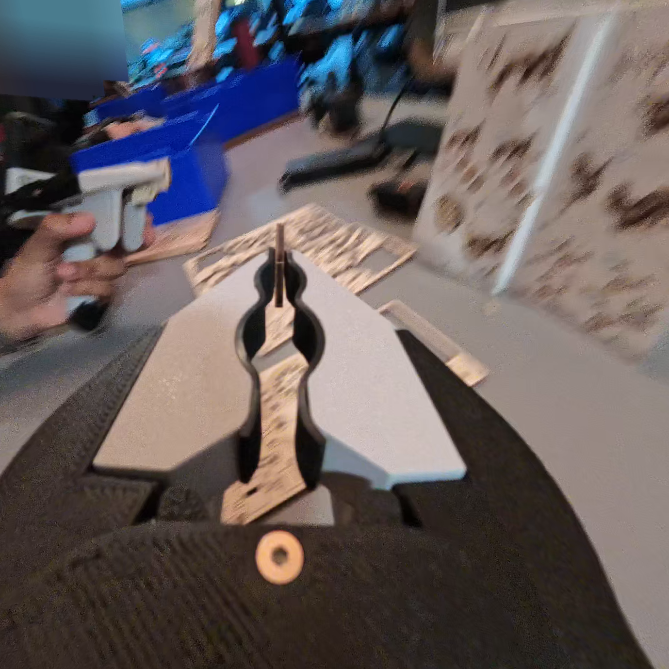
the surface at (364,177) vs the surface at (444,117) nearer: the surface at (364,177)
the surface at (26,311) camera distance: 30.1 cm
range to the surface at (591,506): 19.4 cm
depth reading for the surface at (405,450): 7.2 cm
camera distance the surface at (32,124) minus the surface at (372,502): 23.4 cm
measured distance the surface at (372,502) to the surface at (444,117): 68.4 cm
